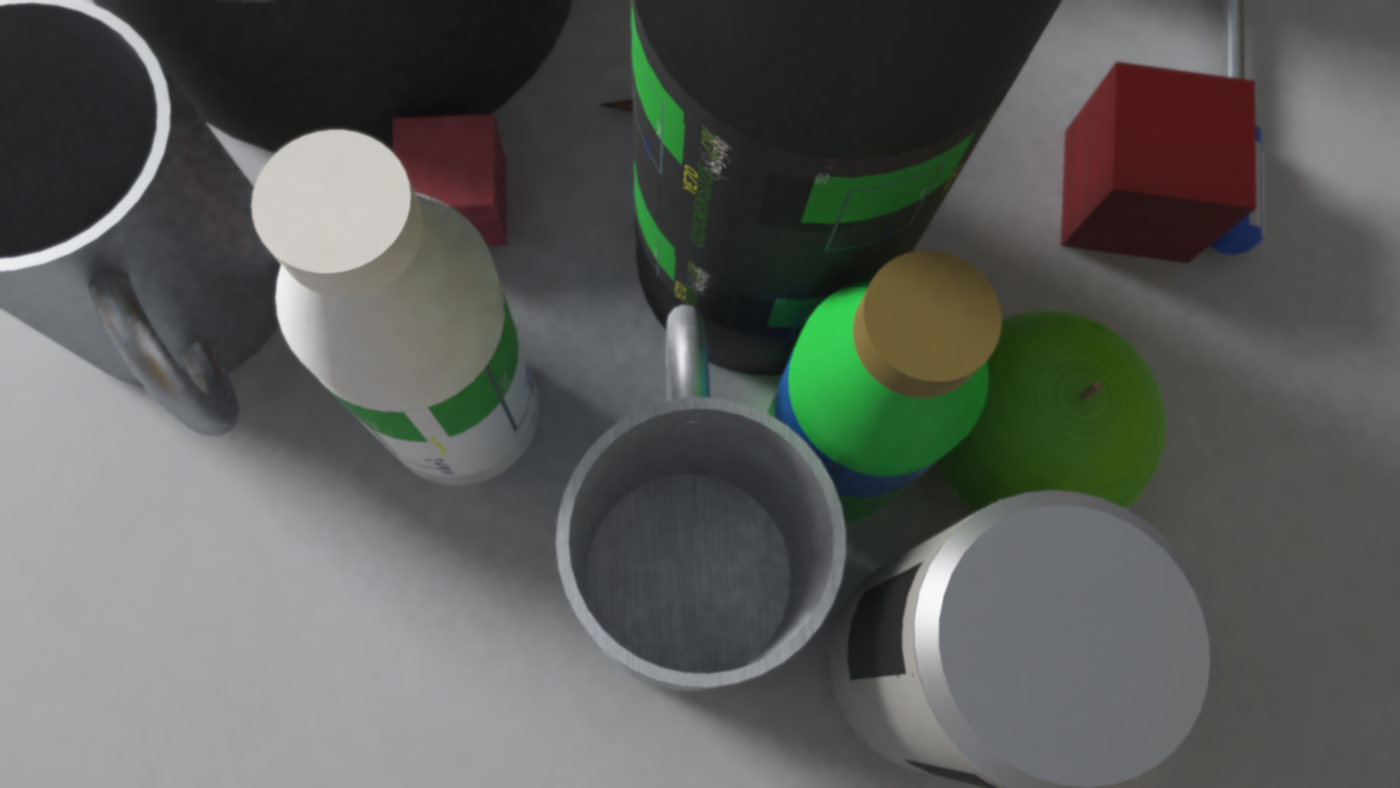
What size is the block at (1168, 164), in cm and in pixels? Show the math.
Physical size: about 6.4 cm
Opposite edges: (1064, 150), (1255, 176)
Apparent size = sqrt((1255 - 1064)^2 + (176 - 150)^2) = 193 px
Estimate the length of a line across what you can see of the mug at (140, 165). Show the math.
Physical size: about 8.8 cm
Opposite edges: (140, 37), (140, 385)
Apparent size = 385 - 37 = 348 px
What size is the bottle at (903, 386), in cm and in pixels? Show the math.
Physical size: about 4.7 cm
Opposite edges: (832, 295), (952, 448)
Apparent size = sqrt((952 - 832)^2 + (448 - 295)^2) = 194 px
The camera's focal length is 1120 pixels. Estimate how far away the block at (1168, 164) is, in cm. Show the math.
Distance = focal length * physical size / apparent size = 1120 * 6.4 / 193 = 37.1 cm
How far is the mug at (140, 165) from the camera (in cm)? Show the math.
Distance = focal length * physical size / apparent size = 1120 * 8.8 / 348 = 28.3 cm
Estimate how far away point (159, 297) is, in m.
0.30
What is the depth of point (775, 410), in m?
0.32
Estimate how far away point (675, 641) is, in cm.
34.6
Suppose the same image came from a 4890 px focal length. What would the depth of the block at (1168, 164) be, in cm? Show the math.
Distance = focal length * physical size / apparent size = 4890 * 6.4 / 193 = 162.2 cm
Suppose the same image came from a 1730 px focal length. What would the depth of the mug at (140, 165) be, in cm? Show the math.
Distance = focal length * physical size / apparent size = 1730 * 8.8 / 348 = 43.7 cm
